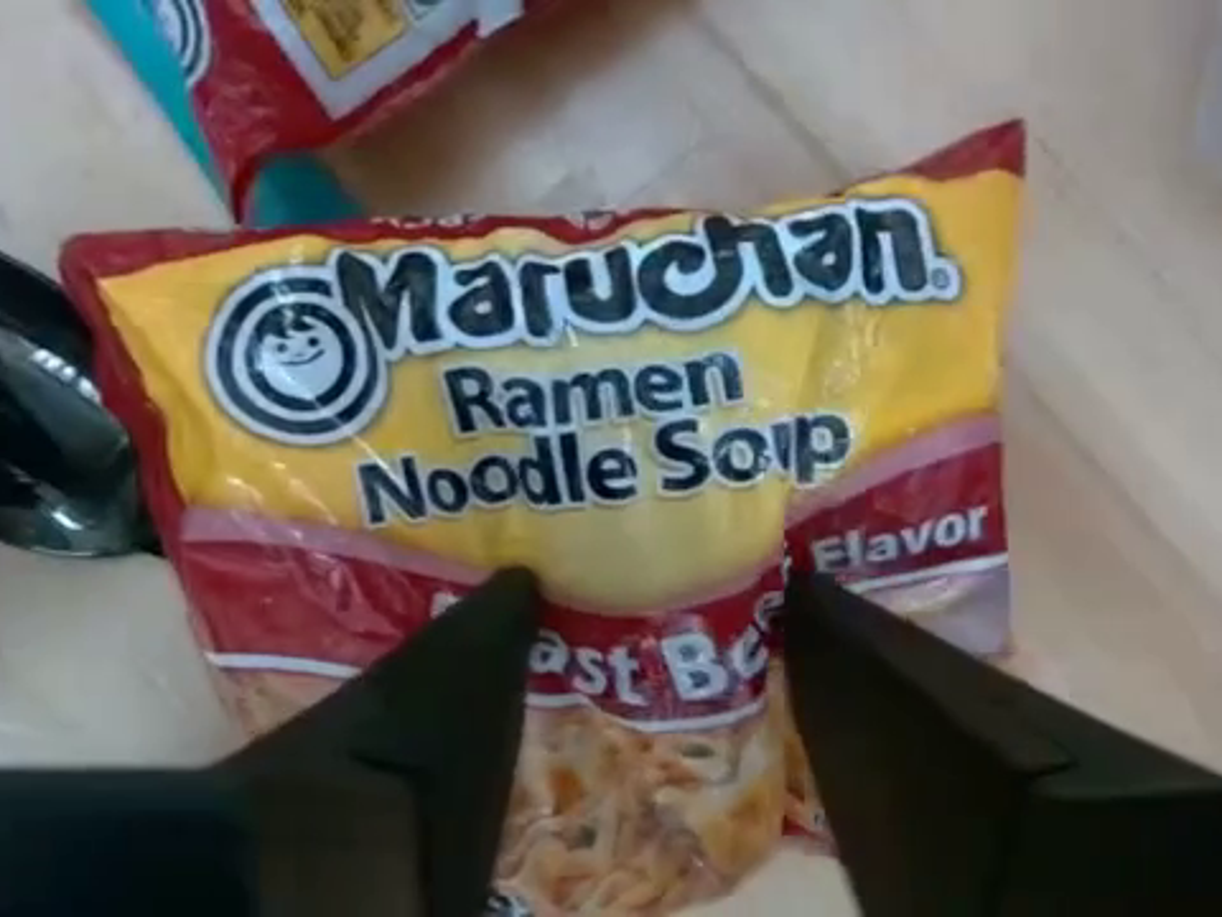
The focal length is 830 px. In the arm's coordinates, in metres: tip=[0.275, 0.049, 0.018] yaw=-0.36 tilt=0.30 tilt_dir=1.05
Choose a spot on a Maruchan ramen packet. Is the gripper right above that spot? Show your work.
Maruchan ramen packet: pixel (658, 403)
Going straight down, the gripper lands at: (659, 603)
Error right in the picture ≈ -0.003 m
Error up in the picture ≈ 0.026 m
Picture right, in the arm's axes = (cos(yaw), sin(yaw)) = (cos(-0.36), sin(-0.36)) = (0.936, -0.352)
Picture up, in the arm's axes = (-sin(yaw), cos(yaw)) = (0.352, 0.936)
Move = error right × picture right + error up × picture up = -0.003 × (0.936, -0.352) + 0.026 × (0.352, 0.936) = (0.006, 0.025) m
Goal = tip + move = (0.275, 0.049) + (0.006, 0.025) = (0.281, 0.074) m
Distance to move = √(0.006² + 0.025²) = 0.026 m
Lined up (within 0.02 m)? 0.026 ≥ 0.02, so no
